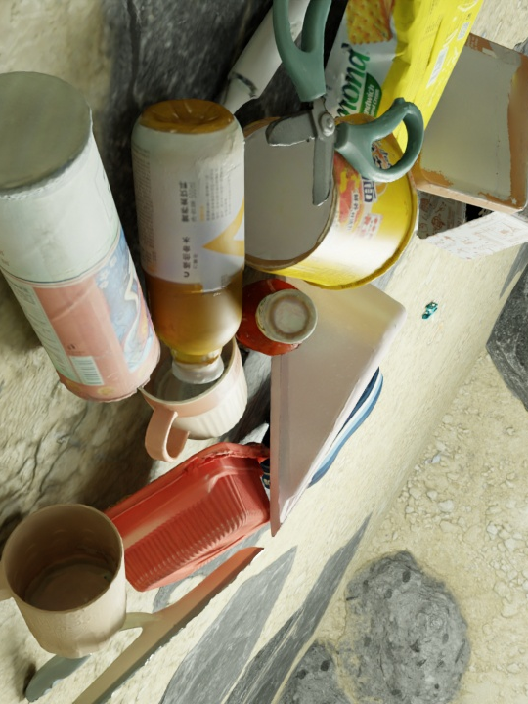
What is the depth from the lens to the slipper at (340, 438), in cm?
109.0
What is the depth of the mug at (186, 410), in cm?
70.0
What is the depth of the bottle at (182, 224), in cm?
58.3
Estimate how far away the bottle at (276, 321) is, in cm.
65.6
